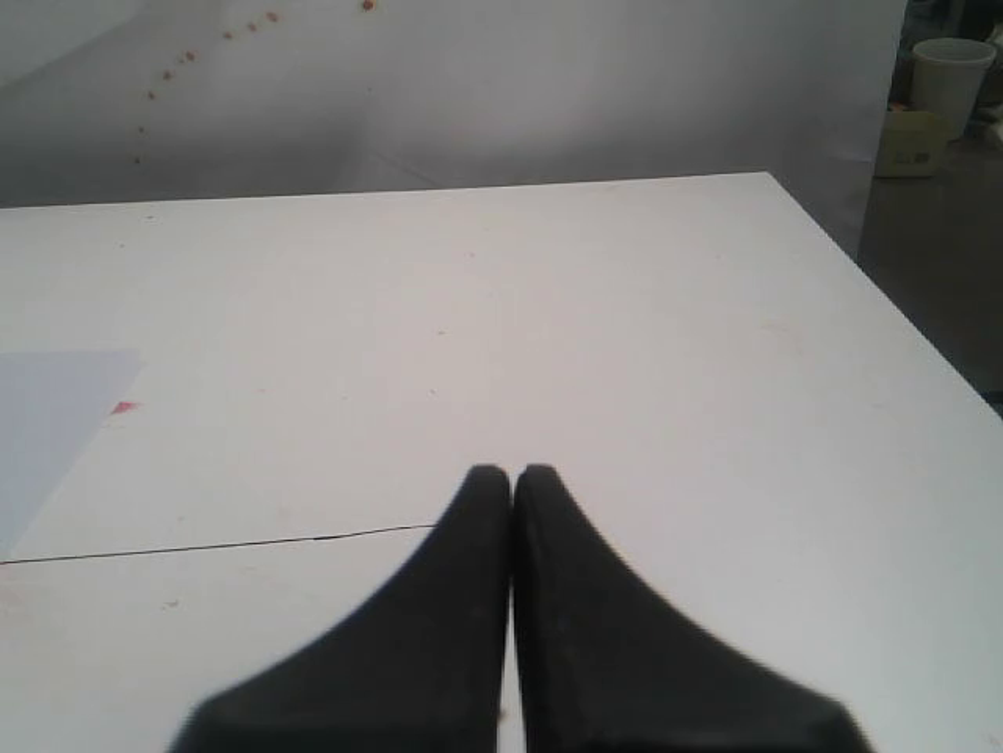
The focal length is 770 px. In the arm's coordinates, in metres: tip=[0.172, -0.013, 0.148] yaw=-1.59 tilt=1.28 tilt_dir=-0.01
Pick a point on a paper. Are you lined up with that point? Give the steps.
Paper: pixel (57, 396)
Going straight down, the gripper lands: below the image
Offset right in the image ≈ -0.248 m
Offset up in the image ≈ 0.256 m
Image right, in the arm's axes = (cos(yaw), sin(yaw)) = (cos(-1.59), sin(-1.59)) = (-0.019, -1.000)
Image up, in the arm's axes = (-sin(yaw), cos(yaw)) = (1.000, -0.019)
Move = offset right × image right + offset up × image up = -0.248 × (-0.019, -1.000) + 0.256 × (1.000, -0.019) = (0.261, 0.243) m
Target = tip + move = (0.172, -0.013) + (0.261, 0.243) = (0.433, 0.230) m
Distance to move = √(0.261² + 0.243²) = 0.357 m
Lined up (within 0.02 m)? 0.357 ≥ 0.02, so no
